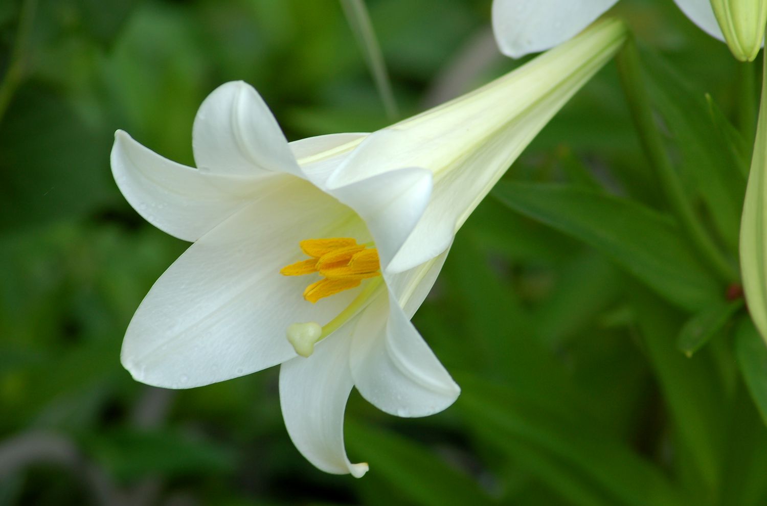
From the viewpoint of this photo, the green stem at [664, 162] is 33.2 centimetres away.
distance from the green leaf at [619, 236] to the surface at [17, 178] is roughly 23.1 centimetres
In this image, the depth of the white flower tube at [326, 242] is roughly 32.6 centimetres.
